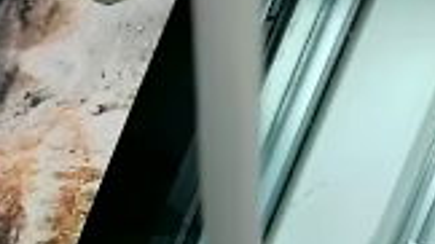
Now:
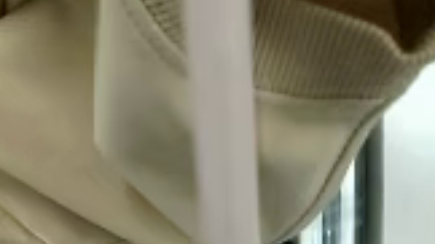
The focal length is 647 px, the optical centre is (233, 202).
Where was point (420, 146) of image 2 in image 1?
out of view
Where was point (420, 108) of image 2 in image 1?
out of view
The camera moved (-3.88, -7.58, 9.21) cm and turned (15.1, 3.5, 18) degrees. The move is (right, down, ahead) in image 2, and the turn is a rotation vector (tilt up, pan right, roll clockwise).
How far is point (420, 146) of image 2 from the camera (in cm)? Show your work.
Match in image 1: out of view, so can't triangulate
Depth ~ 32.2 cm
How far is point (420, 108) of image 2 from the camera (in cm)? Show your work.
Match in image 1: out of view, so can't triangulate
Depth ~ 32.5 cm
